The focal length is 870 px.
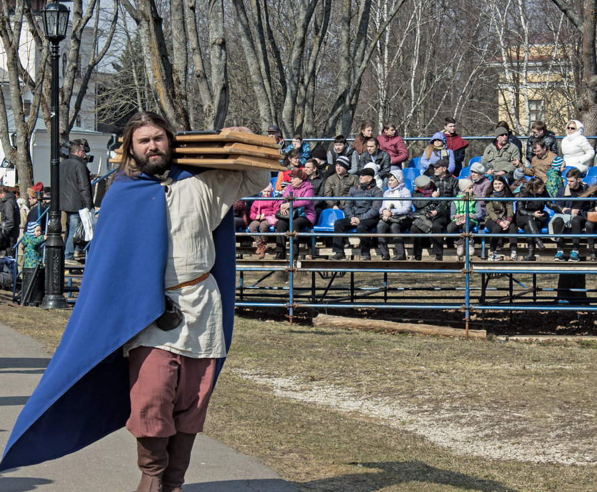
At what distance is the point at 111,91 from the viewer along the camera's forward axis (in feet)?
140

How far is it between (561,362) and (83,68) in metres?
43.6

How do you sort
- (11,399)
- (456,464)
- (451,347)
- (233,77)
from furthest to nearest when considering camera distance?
(233,77) > (451,347) > (11,399) > (456,464)

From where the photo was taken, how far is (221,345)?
4215 mm

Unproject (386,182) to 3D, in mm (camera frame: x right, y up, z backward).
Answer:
(1358, 984, -13454)

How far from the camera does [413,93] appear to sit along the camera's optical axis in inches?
1348

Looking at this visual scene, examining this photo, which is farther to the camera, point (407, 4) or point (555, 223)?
point (407, 4)

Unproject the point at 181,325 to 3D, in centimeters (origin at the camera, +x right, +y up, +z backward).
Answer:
(-55, -37, -410)

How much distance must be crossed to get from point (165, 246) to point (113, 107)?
4804 cm

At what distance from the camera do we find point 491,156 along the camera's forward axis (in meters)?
13.8

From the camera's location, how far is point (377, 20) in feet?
101

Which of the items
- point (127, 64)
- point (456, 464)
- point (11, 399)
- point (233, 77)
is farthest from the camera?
point (127, 64)

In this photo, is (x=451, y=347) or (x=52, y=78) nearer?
(x=451, y=347)

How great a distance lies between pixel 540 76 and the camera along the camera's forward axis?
32.5 meters

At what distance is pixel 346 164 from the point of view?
1360 cm

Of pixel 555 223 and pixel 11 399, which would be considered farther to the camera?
pixel 555 223

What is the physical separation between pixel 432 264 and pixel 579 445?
20.1ft

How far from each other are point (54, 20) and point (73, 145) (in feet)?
6.67

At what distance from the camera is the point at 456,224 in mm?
12168

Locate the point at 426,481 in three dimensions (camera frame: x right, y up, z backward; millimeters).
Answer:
(759, -1393, -5138)

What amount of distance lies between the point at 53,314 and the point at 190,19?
5.03m

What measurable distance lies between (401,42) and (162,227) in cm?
3198

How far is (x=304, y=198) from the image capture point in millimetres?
12029
